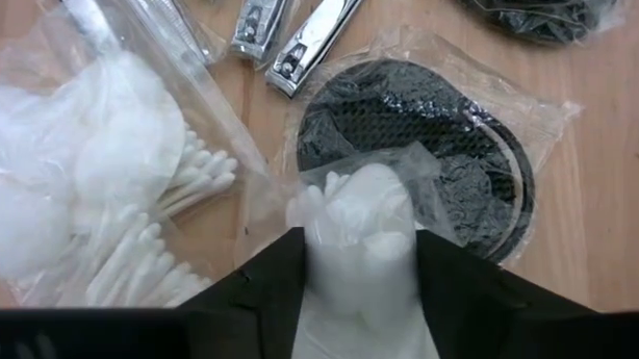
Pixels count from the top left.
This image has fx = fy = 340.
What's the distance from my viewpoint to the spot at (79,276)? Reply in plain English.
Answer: The z-distance from the camera to the spot at (79,276) is 13.1cm.
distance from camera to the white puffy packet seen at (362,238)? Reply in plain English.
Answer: The z-distance from the camera to the white puffy packet seen at (362,238) is 10.3cm.
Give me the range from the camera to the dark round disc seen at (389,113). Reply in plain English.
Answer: In camera coordinates, the dark round disc seen at (389,113) has a depth of 13.5cm.
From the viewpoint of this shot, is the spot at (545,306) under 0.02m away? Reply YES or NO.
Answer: NO
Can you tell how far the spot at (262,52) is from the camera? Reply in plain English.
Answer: The camera is separated from the spot at (262,52) by 13.9cm.
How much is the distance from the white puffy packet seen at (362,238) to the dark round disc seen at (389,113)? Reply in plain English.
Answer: As the crow flies, the white puffy packet seen at (362,238) to the dark round disc seen at (389,113) is 5.7cm.
